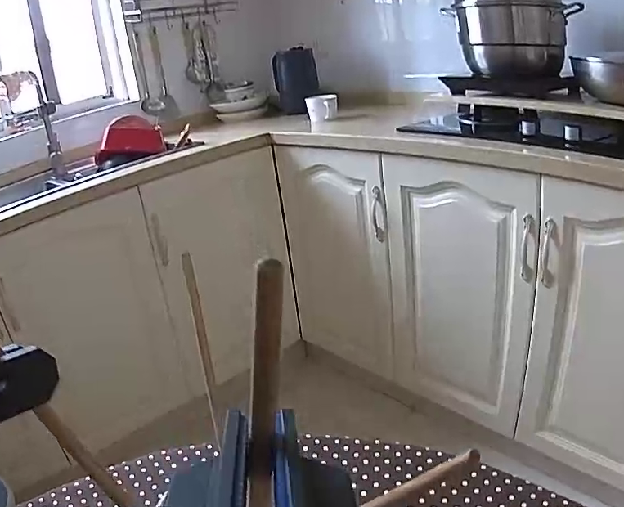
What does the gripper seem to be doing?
It seems to be holding or handling a wooden stick above a dotted cloth.
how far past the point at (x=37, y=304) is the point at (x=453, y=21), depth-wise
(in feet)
Around 1.4 ft.
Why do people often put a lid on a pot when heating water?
A lid keeps heat and steam in, so the water boils sooner.
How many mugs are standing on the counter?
There is one mug on the counter.
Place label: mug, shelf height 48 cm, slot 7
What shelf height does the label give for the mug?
48 cm
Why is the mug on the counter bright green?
The mug on the counter is actually white, not bright green.
